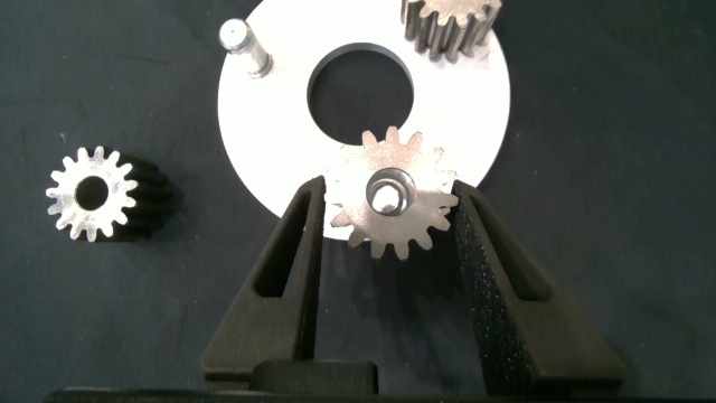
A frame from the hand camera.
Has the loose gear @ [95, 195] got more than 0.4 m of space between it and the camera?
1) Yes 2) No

2

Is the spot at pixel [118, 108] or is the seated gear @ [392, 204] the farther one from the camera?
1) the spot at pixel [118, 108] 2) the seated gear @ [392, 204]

1

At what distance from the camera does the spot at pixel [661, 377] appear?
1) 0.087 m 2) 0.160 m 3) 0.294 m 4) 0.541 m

2

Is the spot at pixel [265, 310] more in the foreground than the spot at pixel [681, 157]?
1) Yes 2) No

1

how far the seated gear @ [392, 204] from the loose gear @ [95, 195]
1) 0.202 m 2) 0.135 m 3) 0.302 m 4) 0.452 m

2

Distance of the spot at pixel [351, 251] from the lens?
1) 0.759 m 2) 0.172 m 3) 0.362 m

2

